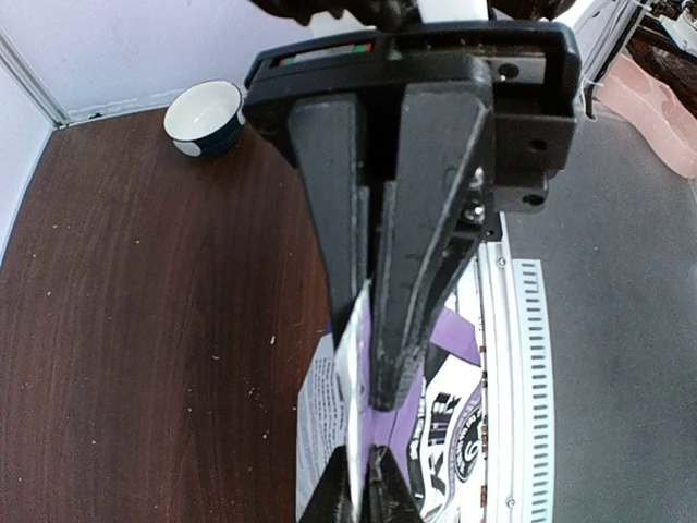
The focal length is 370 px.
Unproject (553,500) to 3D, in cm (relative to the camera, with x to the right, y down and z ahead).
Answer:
(21.8, 25.4, 31.4)

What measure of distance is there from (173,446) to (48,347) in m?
0.244

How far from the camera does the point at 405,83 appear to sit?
0.260 feet

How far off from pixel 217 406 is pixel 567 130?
391mm

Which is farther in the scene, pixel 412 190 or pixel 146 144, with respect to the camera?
pixel 146 144

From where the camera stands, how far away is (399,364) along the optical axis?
83 mm

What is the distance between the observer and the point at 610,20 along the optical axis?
1.208ft

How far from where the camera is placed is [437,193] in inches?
3.05

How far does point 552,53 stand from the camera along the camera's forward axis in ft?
0.244

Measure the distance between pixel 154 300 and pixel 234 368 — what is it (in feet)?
0.451

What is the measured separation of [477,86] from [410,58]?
0.066ft

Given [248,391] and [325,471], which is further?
[248,391]

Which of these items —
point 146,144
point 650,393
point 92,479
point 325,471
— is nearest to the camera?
point 325,471

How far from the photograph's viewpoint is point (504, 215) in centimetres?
43.3

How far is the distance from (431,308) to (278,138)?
72mm

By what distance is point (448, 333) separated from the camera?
0.157 metres

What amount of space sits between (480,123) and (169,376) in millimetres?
410

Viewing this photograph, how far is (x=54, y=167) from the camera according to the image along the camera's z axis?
1.580ft

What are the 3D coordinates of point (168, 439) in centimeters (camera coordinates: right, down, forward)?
(-21.3, 18.7, 34.4)

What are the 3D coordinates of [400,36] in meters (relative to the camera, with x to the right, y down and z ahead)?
(0.011, -0.065, 0.086)

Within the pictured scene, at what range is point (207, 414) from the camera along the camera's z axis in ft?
1.165

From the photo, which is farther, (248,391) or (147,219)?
(147,219)

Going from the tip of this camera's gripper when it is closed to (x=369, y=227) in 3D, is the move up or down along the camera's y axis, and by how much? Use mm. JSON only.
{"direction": "up", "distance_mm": 64}

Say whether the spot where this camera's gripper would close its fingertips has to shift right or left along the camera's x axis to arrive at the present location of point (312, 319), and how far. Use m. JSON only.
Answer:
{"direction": "left", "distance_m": 0.051}

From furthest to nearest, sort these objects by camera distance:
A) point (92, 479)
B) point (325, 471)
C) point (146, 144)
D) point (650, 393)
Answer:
point (146, 144), point (650, 393), point (92, 479), point (325, 471)

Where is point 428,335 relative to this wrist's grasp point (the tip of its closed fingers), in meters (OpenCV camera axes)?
(0.019, -0.035, 0.010)

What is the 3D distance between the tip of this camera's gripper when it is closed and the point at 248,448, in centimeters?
30.6
